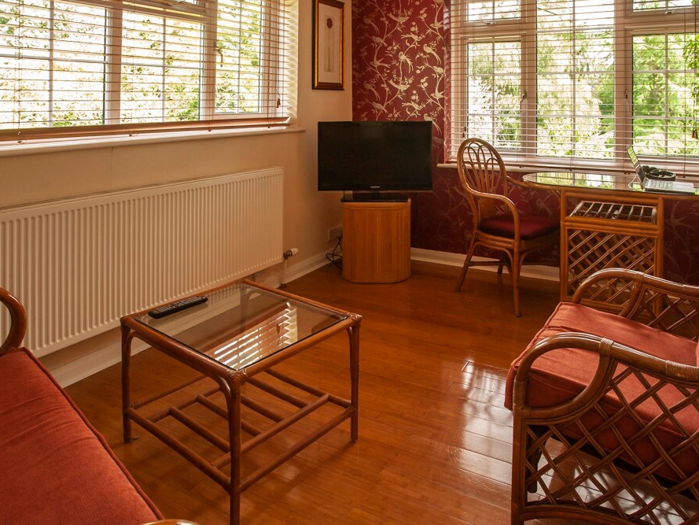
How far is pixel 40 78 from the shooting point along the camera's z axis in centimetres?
265

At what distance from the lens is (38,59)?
2.62m

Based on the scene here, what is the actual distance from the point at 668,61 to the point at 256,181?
2.51 m

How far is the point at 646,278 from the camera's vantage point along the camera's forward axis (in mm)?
2221

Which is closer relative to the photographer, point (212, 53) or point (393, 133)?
point (212, 53)

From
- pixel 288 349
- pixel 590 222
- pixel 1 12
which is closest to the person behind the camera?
pixel 288 349

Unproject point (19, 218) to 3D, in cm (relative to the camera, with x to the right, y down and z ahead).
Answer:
(-121, -16, 241)

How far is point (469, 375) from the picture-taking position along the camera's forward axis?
9.64 feet

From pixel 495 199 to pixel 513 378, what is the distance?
7.21 ft

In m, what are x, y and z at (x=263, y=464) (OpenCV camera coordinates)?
(-0.28, 0.66, 2.15)

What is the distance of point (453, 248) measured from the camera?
15.6ft

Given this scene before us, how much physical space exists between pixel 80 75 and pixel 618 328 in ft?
7.79

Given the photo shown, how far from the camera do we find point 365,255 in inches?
170

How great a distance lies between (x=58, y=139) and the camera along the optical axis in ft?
9.02

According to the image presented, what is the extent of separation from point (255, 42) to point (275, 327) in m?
2.23

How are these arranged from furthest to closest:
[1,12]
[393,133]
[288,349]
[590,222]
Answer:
[393,133] → [590,222] → [1,12] → [288,349]

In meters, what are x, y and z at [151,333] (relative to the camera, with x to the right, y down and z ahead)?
(-0.63, 0.22, 2.09)

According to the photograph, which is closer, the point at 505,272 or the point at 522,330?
the point at 522,330

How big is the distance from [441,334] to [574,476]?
1.36 m

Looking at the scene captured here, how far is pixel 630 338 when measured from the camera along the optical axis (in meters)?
2.14

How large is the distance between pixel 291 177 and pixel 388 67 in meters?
1.18

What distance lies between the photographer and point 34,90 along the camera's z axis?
2.63m

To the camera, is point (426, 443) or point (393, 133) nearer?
point (426, 443)
